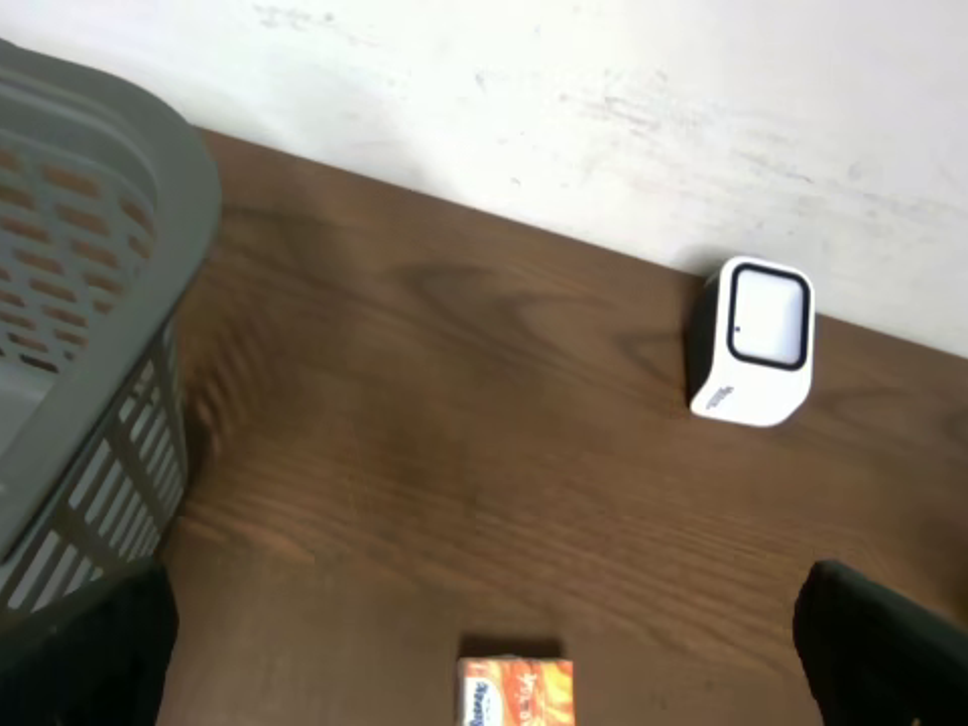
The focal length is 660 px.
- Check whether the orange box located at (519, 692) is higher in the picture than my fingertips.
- no
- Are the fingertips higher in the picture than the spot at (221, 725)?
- yes
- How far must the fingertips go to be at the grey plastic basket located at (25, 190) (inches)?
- 13.0in
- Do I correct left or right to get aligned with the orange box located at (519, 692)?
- right
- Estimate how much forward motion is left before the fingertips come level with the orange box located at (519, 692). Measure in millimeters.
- 203mm
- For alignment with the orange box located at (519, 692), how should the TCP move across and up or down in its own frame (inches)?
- right by 1.0in / down by 11.4in
